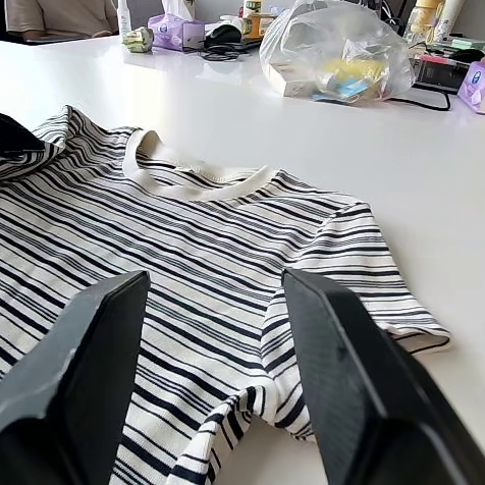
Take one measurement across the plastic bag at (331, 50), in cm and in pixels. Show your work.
Real size ≈ 26.4 cm
Endpoints: (263, 41), (408, 61)
Apparent size = √((408 − 263)² + (61 − 41)²) = 146 px
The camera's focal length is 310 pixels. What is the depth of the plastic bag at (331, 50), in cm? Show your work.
Distance from the camera = focal length × real size / apparent size = 310 × 26.4 / 146 = 56.1 cm
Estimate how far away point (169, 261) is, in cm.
20.9
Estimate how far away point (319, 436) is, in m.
0.074
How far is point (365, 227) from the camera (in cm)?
22.6
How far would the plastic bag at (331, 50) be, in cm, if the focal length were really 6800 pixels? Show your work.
Distance from the camera = focal length × real size / apparent size = 6800 × 26.4 / 146 = 1229.6 cm
